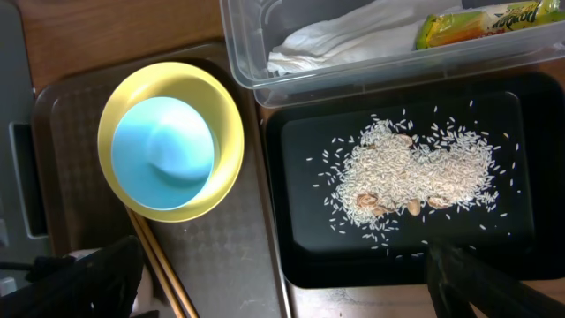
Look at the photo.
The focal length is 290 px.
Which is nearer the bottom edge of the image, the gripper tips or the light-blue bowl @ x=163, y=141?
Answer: the gripper tips
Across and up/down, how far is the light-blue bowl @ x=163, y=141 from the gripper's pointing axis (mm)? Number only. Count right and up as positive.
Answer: (-144, -56)
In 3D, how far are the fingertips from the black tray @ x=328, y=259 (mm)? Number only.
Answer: 252
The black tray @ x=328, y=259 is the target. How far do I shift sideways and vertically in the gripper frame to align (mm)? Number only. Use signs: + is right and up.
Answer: (55, -170)
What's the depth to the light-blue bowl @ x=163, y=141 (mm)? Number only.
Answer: 350
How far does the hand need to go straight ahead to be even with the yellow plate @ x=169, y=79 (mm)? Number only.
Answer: 277
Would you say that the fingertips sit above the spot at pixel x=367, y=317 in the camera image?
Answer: yes
